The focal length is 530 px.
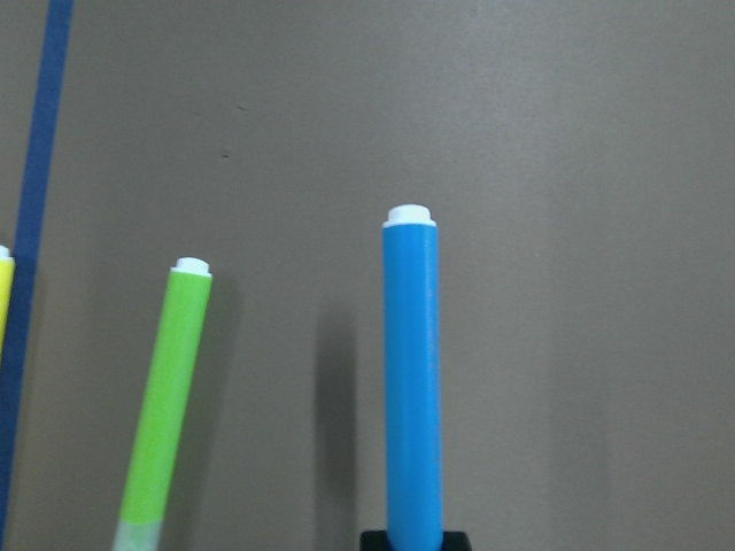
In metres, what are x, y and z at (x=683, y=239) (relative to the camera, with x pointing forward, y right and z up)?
(0.212, 0.127, 0.014)

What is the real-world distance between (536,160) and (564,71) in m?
0.039

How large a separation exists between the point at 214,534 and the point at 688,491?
18.1 centimetres

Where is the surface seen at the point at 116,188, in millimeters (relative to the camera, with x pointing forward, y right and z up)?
(205, -97, 33)

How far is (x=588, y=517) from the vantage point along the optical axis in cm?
20.0

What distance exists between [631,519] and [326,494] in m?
0.116

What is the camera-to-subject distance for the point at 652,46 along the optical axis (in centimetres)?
21.8

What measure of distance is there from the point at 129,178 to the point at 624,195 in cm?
19.5

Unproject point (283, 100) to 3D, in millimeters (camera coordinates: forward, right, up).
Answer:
(211, -34, 69)

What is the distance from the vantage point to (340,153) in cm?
21.1

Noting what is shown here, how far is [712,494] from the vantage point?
20.4 cm

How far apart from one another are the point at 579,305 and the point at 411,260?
0.099 m

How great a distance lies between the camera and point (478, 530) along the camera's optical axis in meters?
0.196

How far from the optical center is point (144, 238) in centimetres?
20.4

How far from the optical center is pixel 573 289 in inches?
8.13

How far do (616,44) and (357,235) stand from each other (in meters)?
0.132

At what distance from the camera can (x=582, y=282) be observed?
0.207 m

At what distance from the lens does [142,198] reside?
20.5 centimetres
